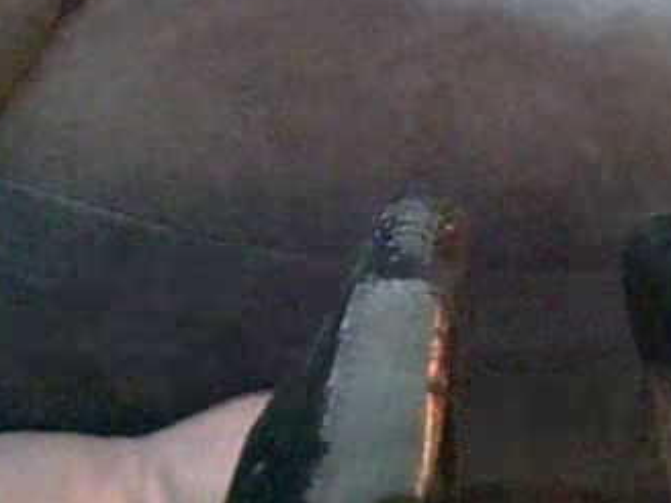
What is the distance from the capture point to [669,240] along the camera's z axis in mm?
81

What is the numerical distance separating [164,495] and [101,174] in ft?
0.48

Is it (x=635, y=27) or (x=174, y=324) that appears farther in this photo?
(x=635, y=27)

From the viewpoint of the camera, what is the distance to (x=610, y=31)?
1.433 feet

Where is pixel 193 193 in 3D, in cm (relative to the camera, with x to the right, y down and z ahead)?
(-6.3, -2.7, 38.3)

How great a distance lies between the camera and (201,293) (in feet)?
1.27

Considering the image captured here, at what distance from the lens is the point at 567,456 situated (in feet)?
1.42

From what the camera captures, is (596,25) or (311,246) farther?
(596,25)

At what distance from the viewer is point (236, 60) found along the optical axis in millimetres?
418

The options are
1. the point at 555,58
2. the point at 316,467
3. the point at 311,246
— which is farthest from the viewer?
the point at 555,58

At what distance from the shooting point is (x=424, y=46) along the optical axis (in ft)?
1.39

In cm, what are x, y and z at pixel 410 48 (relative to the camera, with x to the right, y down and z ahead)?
(3.9, -10.6, 42.2)

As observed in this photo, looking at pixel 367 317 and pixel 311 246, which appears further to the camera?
pixel 311 246

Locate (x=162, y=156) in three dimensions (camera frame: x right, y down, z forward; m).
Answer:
(-0.078, -0.044, 0.388)

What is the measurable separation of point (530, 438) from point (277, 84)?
0.22 meters

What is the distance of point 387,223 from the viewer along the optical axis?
0.08 meters

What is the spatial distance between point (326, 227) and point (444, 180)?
0.195ft

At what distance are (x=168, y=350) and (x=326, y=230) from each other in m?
0.09

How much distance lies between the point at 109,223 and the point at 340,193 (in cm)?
10.4

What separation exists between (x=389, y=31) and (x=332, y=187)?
0.340 ft

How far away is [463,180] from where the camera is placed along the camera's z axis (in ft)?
1.25

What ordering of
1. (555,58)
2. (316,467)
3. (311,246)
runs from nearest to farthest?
(316,467), (311,246), (555,58)

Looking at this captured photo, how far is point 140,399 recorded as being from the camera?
0.41m
